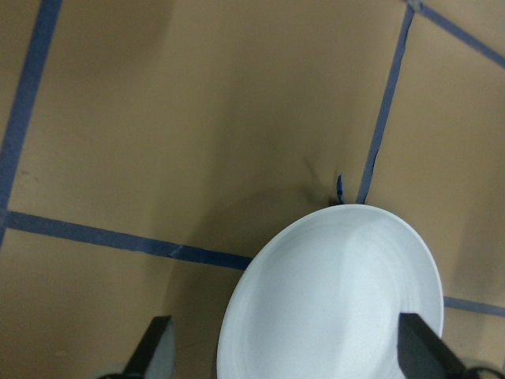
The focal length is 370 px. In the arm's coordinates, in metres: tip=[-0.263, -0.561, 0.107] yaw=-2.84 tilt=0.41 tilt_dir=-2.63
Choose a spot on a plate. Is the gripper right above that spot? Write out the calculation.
Plate: at (316, 304)
Going straight down, the gripper lands at: (215, 270)
Gap right in the image ≈ 0.081 m
Gap up in the image ≈ -0.036 m
Image right, in the arm's axes = (cos(yaw), sin(yaw)) = (cos(-2.84), sin(-2.84)) = (-0.955, -0.297)
Image up, in the arm's axes = (-sin(yaw), cos(yaw)) = (0.297, -0.955)
Move = gap right · image right + gap up · image up = 0.081 · (-0.955, -0.297) + (-0.036) · (0.297, -0.955) = (-0.088, 0.010) m
New position = tip + move = (-0.263, -0.561) + (-0.088, 0.010) = (-0.351, -0.551) m
Distance to move = √((-0.088)² + 0.010²) = 0.089 m
Lined up (within 0.02 m)? 0.089 ≥ 0.02, so no
